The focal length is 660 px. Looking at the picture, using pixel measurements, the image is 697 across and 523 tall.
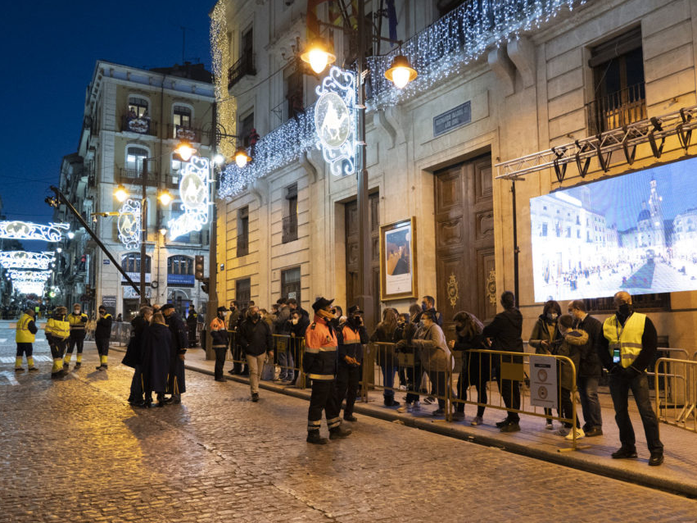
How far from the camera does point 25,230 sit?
43.6 m

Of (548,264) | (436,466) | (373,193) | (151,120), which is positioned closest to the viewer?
(436,466)

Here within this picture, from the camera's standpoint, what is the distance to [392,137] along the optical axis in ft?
60.8

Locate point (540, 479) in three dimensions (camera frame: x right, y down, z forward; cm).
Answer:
(196, 222, 660)

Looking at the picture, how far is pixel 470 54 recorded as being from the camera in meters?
15.2

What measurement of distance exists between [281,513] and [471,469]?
2.48 m

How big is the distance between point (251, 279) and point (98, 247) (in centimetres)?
2592

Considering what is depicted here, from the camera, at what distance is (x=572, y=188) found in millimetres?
12887

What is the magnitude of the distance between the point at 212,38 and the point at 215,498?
29.3 meters

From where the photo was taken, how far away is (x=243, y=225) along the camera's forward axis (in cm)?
2908

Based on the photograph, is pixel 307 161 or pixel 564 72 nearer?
pixel 564 72

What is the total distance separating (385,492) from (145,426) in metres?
4.93

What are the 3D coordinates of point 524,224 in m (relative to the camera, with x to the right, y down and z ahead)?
(3.80, -0.80, 14.06)

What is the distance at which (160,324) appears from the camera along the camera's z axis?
40.2 ft

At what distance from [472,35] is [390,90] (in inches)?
125

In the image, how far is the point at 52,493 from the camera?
6101mm

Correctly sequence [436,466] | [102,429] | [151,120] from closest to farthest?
[436,466] → [102,429] → [151,120]

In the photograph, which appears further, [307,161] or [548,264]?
[307,161]

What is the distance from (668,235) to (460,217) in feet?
20.1

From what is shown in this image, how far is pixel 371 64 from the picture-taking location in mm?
18329

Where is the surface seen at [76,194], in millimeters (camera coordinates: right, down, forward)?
(-28313, -6941, 69827)

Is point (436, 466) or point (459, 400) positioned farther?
point (459, 400)

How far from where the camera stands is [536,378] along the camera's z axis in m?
8.64
